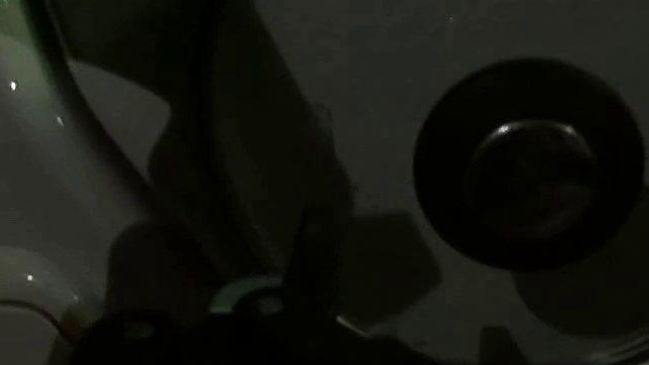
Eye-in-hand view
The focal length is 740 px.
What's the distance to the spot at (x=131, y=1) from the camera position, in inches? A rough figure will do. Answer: It's roughly 9in from the lens.
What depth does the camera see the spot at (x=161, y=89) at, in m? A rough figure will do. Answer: About 0.24m.
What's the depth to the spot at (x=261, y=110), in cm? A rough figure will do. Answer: Maybe 23cm.
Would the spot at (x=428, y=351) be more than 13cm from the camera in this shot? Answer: Yes
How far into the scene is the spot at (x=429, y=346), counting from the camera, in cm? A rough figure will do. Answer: Somewhere near 25cm.
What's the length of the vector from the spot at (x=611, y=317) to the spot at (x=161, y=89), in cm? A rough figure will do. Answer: Best guess: 16cm.
